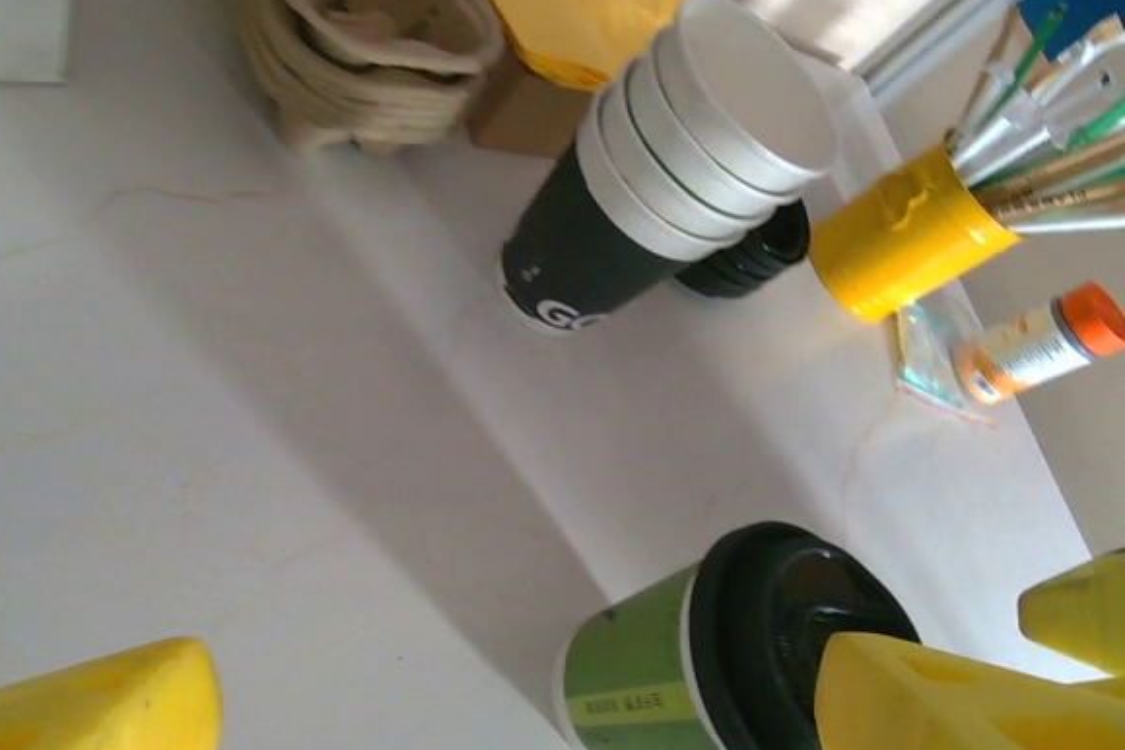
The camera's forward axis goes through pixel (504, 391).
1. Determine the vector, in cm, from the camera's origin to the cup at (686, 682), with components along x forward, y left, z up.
(22.7, -5.4, -8.7)
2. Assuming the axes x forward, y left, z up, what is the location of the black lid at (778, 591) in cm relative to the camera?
(23.2, -8.3, -6.1)
